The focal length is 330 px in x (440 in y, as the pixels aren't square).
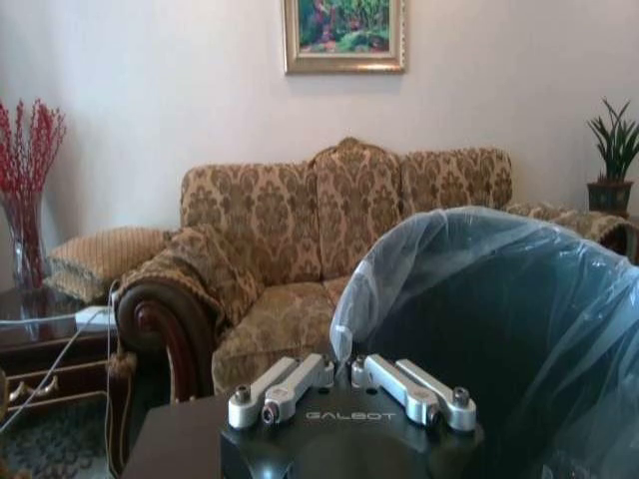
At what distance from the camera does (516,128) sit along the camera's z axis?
2.384 metres

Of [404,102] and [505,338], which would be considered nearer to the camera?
[505,338]

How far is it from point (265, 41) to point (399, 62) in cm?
88.6

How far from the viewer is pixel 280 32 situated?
6.606 ft

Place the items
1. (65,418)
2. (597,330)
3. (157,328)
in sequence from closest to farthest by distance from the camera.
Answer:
(597,330) < (157,328) < (65,418)

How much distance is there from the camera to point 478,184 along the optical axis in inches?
79.01

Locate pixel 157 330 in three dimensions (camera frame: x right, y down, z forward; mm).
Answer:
(-604, 245, 1187)

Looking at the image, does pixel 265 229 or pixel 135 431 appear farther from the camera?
pixel 265 229

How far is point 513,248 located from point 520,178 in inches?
101.71

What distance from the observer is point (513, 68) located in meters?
2.332

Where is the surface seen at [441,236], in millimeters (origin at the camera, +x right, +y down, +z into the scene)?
(97, -4, 263)

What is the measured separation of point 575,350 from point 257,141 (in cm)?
199.4

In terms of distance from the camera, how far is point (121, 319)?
1.167 metres

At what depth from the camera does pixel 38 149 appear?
176.5cm

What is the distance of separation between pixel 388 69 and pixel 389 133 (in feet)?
1.017

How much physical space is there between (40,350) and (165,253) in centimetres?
50.2

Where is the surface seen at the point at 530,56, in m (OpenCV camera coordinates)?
(1.522, -1.013, 2.346)

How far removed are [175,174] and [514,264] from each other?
2.053 metres

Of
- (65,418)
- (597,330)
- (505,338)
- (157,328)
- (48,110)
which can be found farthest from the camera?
(48,110)

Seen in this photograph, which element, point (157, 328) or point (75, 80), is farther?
point (75, 80)

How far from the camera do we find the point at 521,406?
0.261m

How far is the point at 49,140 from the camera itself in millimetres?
1798

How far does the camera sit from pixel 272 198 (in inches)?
71.24
